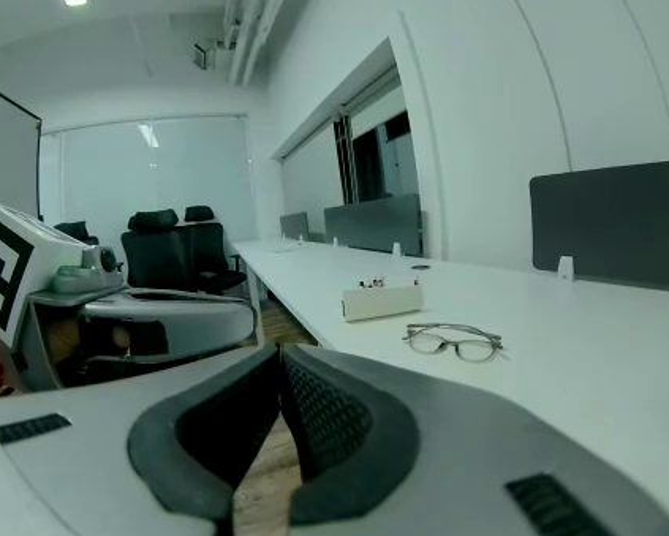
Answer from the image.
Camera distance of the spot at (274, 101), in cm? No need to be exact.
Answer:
231
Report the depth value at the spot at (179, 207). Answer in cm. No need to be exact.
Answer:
226
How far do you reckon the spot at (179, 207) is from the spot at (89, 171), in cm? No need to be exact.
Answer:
121
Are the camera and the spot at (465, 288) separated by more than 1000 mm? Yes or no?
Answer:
No
